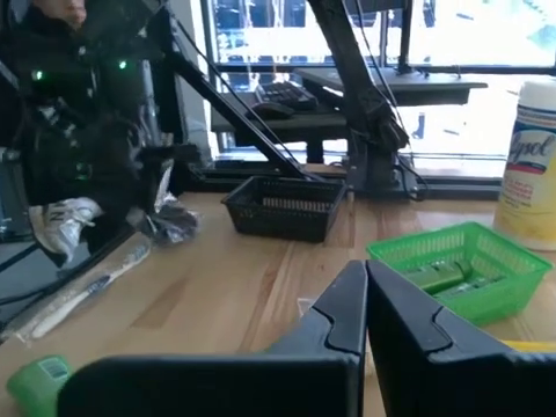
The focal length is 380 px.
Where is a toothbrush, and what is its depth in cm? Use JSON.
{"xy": [52, 320], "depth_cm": 35.7}
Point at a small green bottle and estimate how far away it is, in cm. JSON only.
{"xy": [37, 382], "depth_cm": 26.5}
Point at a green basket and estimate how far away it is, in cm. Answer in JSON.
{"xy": [463, 242], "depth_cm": 44.9}
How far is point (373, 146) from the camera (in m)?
0.645
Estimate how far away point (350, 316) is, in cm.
7.1
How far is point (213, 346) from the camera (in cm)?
33.7
